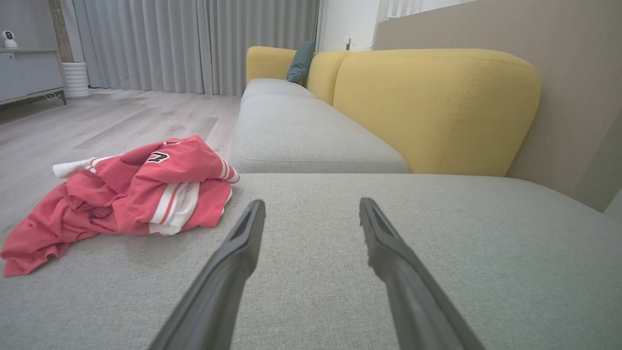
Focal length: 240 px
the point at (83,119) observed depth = 1.845 meters
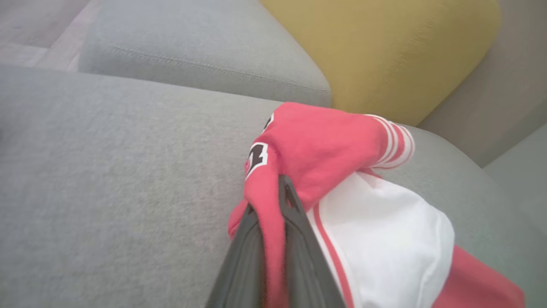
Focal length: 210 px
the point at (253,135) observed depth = 0.225 meters
